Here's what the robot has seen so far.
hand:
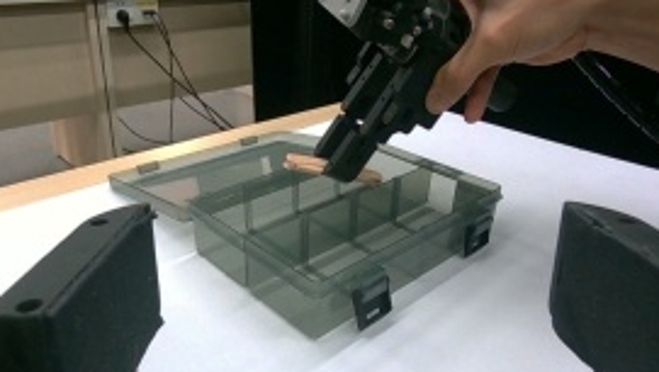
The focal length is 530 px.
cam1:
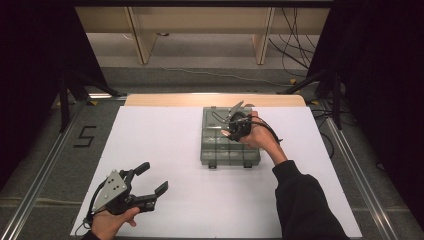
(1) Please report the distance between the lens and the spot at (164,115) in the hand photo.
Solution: Approximately 119.7cm.
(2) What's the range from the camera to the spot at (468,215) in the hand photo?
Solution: Approximately 36.8cm.
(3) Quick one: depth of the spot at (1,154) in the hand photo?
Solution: Approximately 203.5cm.
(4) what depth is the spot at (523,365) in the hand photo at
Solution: Approximately 28.9cm.
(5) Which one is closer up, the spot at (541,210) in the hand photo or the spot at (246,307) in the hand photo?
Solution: The spot at (246,307) in the hand photo.
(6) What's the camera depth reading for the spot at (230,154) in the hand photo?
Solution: Approximately 52.1cm.
